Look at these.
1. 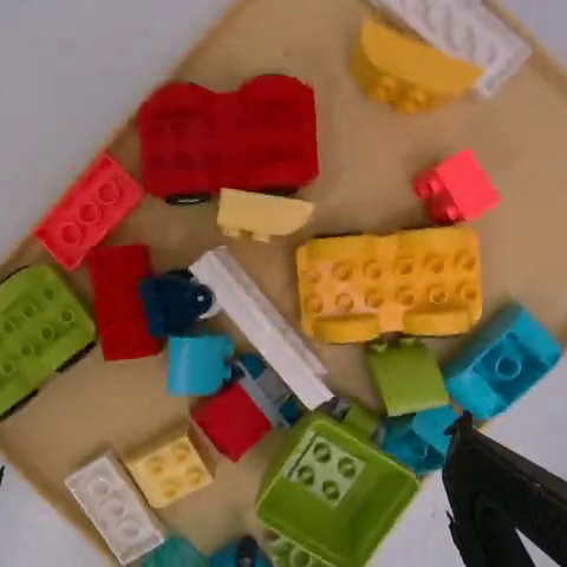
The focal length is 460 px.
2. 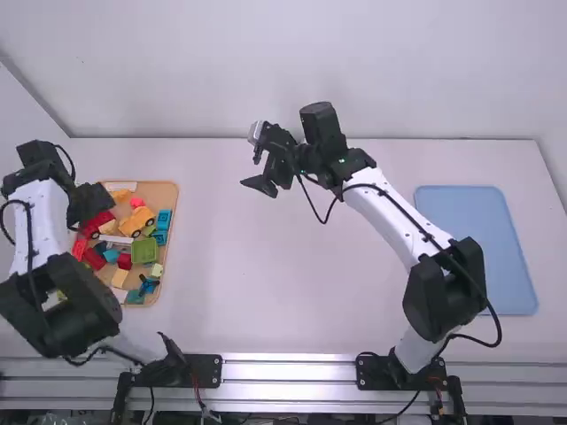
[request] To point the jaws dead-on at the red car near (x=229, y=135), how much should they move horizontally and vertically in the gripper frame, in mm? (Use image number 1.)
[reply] Right: 6 millimeters, up: 38 millimeters.
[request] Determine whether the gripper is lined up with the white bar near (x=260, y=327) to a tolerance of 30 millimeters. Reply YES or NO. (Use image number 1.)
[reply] NO.
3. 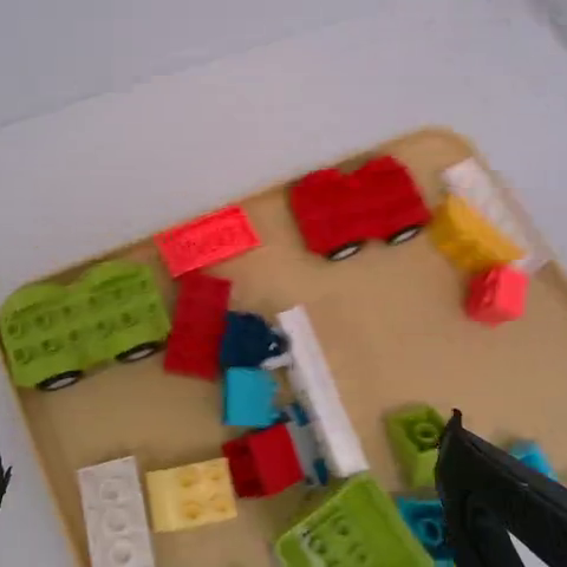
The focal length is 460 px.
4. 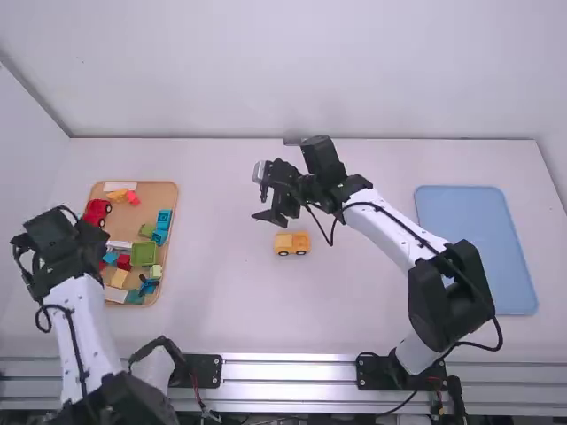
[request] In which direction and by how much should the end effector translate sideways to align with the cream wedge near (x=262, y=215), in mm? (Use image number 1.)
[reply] Right: 23 millimeters.
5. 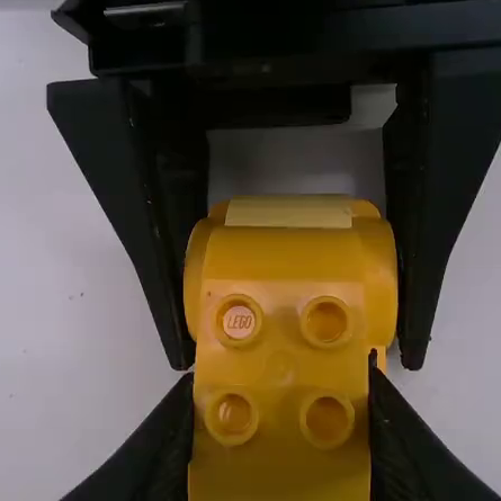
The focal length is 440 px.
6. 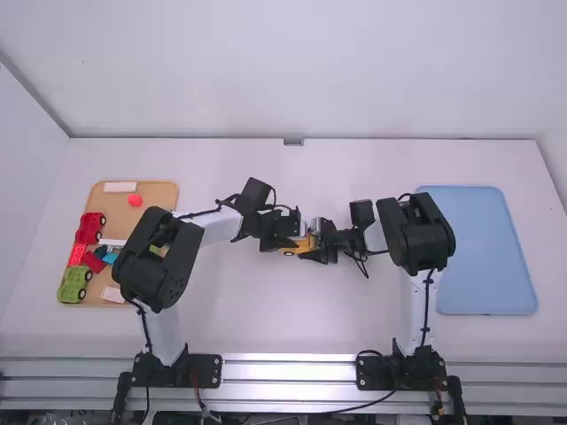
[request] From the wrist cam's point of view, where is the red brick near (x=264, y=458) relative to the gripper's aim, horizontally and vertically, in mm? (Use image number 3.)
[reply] Right: 25 millimeters, down: 128 millimeters.
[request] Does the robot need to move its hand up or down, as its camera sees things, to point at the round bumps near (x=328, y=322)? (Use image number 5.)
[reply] Up.
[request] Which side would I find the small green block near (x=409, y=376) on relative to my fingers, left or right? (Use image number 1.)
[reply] Right.
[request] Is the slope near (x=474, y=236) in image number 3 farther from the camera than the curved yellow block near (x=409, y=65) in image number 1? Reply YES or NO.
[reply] YES.
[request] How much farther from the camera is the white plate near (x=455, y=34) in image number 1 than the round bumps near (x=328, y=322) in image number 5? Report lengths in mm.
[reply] 156 millimeters.
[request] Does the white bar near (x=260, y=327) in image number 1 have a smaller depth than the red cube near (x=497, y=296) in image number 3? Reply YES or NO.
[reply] YES.
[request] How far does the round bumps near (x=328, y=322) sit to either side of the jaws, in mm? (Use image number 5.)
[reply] Right: 9 millimeters.
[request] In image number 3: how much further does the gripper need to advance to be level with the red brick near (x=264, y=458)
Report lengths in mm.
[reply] Around 121 millimeters.
